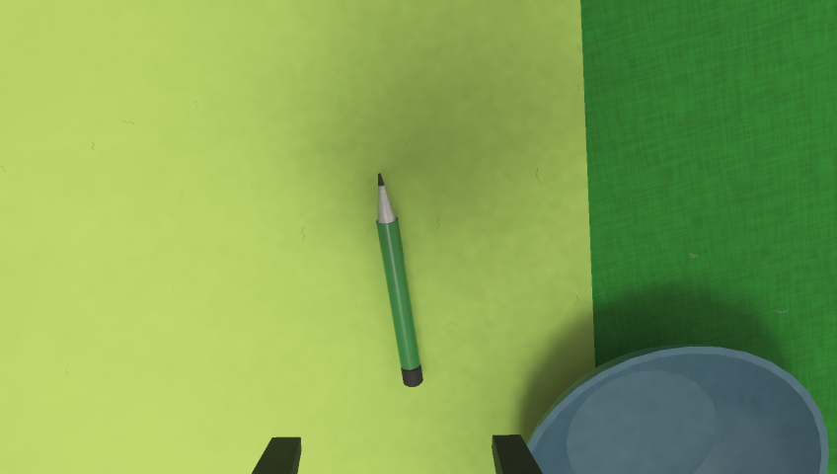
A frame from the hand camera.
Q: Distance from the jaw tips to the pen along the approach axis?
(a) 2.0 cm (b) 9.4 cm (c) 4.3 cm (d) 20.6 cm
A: (b) 9.4 cm
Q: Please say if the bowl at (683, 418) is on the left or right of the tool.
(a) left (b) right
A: (b) right
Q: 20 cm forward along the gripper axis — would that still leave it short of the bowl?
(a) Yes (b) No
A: (b) No
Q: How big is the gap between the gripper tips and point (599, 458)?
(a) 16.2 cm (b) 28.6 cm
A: (a) 16.2 cm
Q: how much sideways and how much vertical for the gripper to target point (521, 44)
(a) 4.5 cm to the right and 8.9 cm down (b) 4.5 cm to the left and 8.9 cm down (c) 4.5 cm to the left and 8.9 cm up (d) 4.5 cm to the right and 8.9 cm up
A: (d) 4.5 cm to the right and 8.9 cm up
